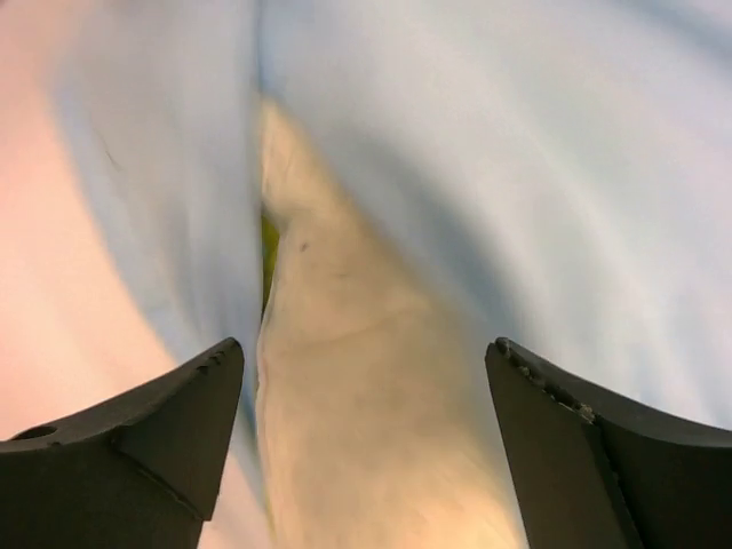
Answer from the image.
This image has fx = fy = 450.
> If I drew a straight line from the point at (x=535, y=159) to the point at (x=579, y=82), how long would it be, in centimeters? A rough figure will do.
5 cm
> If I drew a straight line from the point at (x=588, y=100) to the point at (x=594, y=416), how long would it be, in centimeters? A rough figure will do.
20 cm
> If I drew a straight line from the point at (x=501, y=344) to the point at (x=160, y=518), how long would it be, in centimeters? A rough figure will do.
10 cm
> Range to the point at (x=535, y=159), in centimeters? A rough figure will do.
23 cm
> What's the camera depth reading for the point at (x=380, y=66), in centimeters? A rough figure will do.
23 cm
